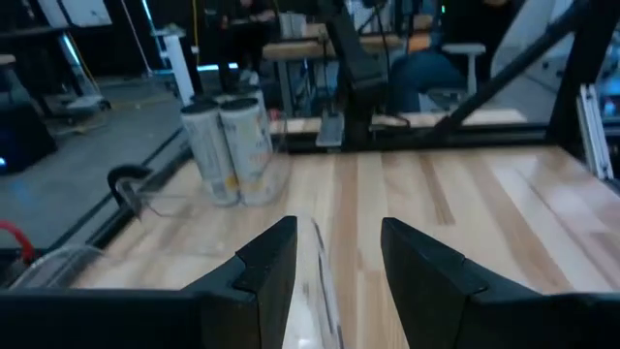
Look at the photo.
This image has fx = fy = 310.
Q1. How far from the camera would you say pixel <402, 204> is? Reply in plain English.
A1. From the viewpoint of this photo, pixel <402, 204> is 49.2 centimetres away.

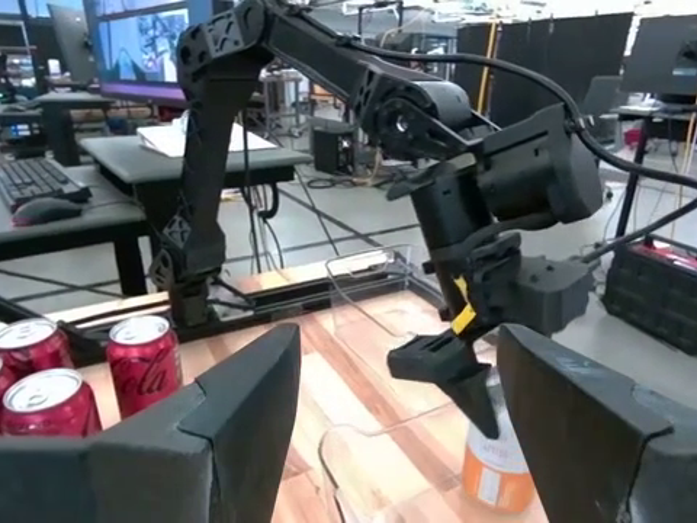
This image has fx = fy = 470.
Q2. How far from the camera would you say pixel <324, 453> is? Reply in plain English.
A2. From the viewpoint of this photo, pixel <324, 453> is 48.2 centimetres away.

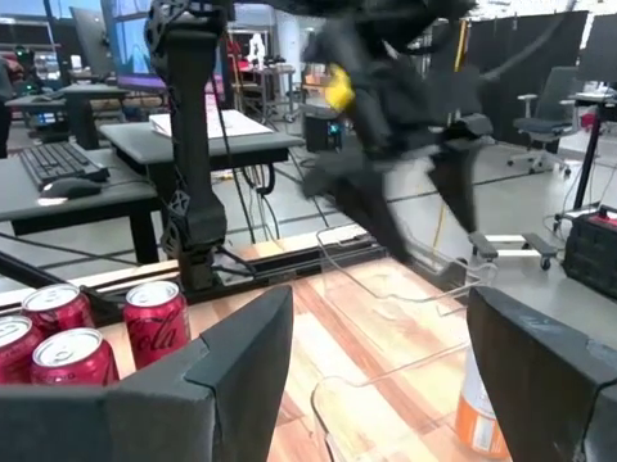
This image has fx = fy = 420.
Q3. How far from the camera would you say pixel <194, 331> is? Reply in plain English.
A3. From the viewpoint of this photo, pixel <194, 331> is 61.8 centimetres away.

